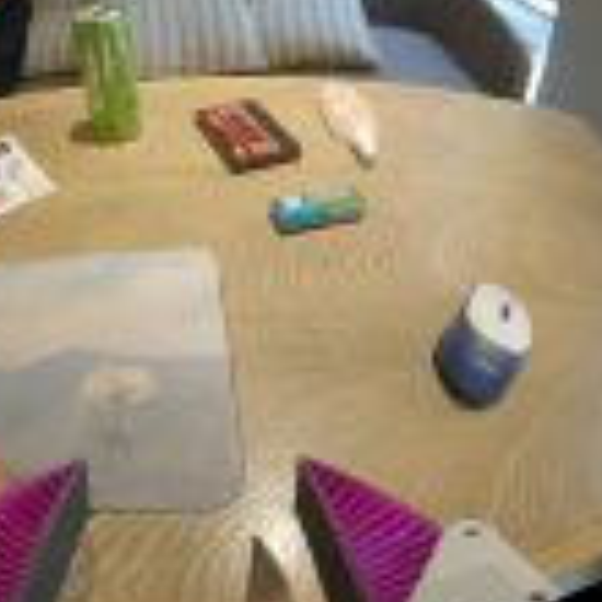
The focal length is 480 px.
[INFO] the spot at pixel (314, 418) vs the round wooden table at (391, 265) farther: The round wooden table at (391, 265)
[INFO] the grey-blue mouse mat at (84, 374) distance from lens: 305 mm
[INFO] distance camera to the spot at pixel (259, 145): 478 mm
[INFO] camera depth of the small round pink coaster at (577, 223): Can't see any small round pink coaster
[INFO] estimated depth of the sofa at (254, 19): 1132 mm
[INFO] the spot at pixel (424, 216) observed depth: 459 mm
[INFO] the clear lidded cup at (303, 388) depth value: Clear lidded cup not found
